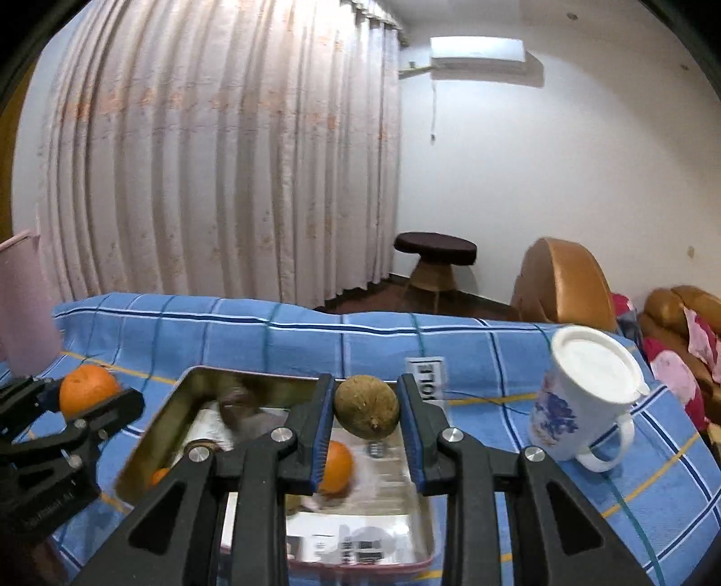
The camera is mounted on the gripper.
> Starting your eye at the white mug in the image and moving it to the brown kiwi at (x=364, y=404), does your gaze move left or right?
left
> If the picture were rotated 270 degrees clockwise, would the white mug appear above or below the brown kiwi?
above
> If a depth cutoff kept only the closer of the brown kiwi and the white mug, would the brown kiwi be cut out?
no
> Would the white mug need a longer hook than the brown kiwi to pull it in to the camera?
yes
